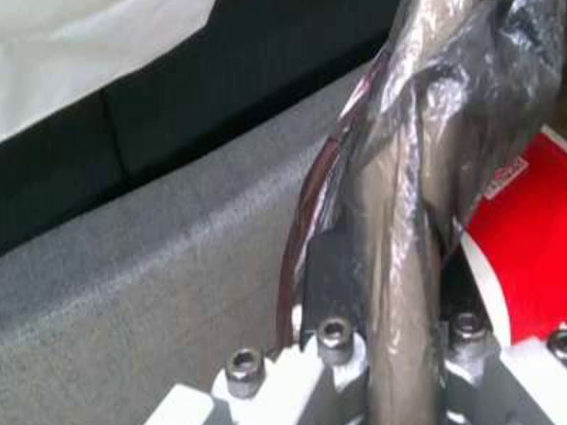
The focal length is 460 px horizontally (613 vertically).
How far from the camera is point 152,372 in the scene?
352 millimetres

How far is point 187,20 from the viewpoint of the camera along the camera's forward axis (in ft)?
0.762

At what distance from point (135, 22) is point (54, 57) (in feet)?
0.114

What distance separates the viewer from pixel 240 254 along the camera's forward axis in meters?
0.335

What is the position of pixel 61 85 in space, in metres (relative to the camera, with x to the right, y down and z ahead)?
(-0.098, -0.042, 0.217)

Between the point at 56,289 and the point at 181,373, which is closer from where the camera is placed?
the point at 56,289

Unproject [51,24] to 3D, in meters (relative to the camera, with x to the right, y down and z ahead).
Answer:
(-0.092, -0.056, 0.194)

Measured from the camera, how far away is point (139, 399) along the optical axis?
36.1cm

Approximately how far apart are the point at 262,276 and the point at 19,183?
167mm

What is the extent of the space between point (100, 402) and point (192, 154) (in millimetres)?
147

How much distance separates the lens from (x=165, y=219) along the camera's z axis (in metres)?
0.306

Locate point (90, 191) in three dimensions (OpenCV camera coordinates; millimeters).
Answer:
(-118, -10, 299)

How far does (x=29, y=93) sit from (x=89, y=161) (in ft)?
0.265

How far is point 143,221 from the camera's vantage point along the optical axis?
0.305 metres

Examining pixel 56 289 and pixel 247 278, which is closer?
pixel 56 289

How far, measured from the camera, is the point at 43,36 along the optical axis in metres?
0.197

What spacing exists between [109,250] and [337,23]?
0.194 metres

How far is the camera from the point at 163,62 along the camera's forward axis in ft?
0.926

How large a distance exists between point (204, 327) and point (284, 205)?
93 mm

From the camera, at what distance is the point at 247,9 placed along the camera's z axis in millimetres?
287
